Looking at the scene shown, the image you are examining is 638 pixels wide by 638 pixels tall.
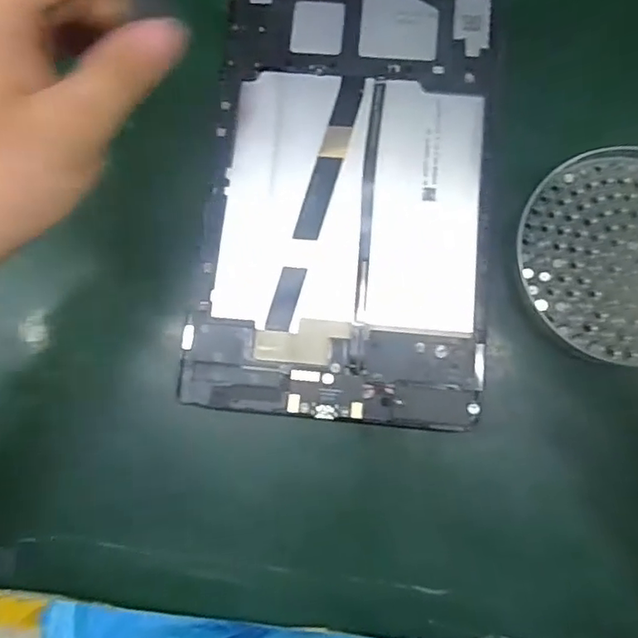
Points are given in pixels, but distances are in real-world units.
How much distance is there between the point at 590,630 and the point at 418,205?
23.2cm

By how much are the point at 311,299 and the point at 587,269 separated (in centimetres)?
14.8

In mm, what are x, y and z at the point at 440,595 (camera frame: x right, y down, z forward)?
(62, 140, 301)

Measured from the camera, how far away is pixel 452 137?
0.989 feet

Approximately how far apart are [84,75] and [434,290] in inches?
7.27

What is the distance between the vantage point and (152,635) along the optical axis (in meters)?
0.379

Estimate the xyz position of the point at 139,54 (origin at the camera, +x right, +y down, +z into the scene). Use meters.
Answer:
(-0.073, -0.108, 0.234)

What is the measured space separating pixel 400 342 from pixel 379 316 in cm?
1.7

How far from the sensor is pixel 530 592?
0.302 m

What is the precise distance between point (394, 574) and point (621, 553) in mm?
120

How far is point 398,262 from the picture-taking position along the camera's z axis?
30.0 centimetres

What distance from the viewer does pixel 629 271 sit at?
300 mm

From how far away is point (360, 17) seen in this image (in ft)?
1.028

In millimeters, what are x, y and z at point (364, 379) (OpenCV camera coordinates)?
(23, 30, 289)

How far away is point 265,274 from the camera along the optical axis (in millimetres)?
303

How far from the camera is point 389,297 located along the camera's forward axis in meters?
0.296

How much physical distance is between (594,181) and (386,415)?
0.171 metres

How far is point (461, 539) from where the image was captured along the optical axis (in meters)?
0.307
